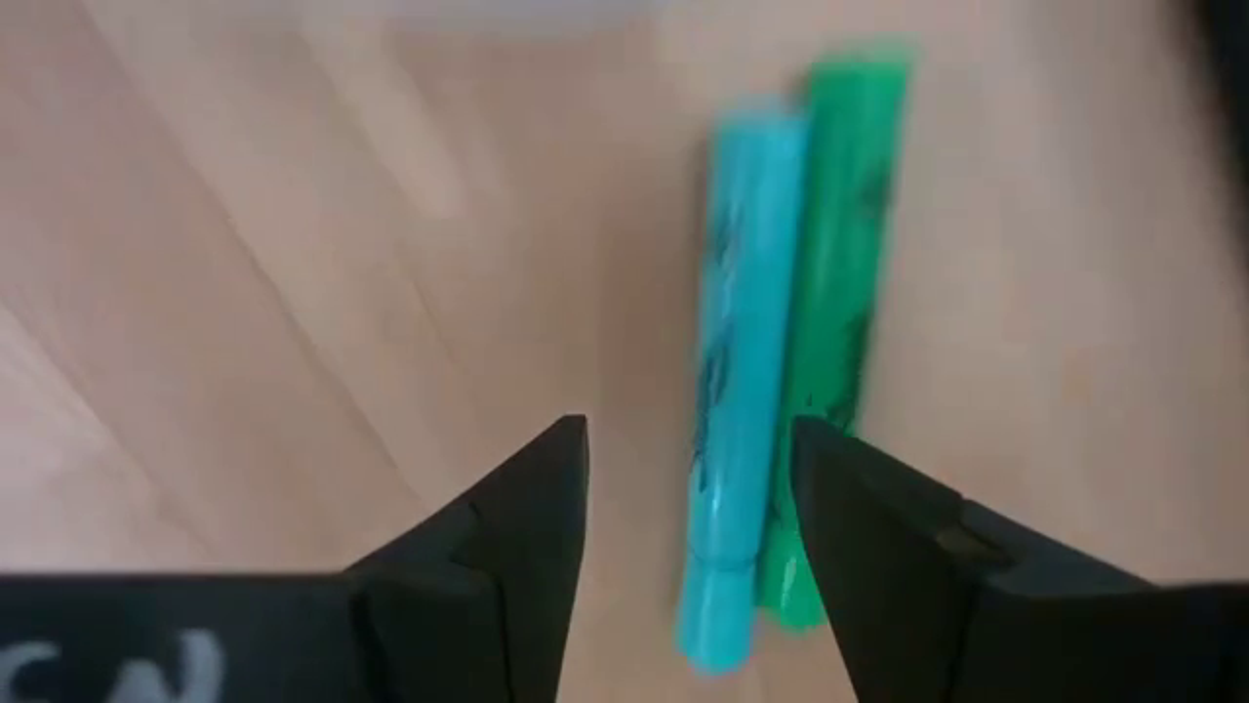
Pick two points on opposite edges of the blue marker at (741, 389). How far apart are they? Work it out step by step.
Physical size ≈ 1.6 cm
Endpoints: (700, 386), (778, 393)
Size in the image = √((778 − 700)² + (393 − 386)²) = 78 px
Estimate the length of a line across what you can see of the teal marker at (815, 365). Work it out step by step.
Physical size ≈ 11.8 cm
Endpoints: (778, 620), (862, 56)
Size in the image = √((862 − 778)² + (620 − 56)²) = 570 px
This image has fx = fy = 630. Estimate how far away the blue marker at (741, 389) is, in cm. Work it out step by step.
Distance = focal length × physical size / size in the image = 630 × 1.6 / 78 = 12.9 cm
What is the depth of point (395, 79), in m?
0.125
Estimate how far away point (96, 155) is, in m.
0.124
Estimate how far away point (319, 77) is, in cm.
12.4
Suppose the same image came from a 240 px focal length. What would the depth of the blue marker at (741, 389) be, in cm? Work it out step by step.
Distance = focal length × physical size / size in the image = 240 × 1.6 / 78 = 4.9 cm
